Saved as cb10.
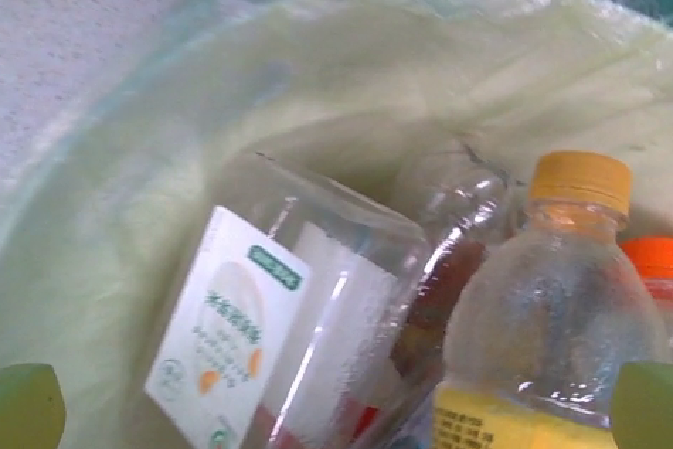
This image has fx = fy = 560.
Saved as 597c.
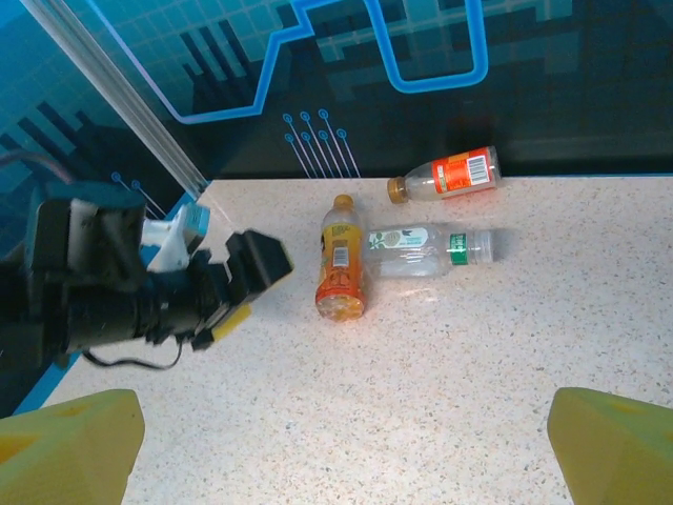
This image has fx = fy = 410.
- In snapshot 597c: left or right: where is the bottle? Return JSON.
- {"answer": "right"}
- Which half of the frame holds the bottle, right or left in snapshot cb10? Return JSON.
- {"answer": "right"}
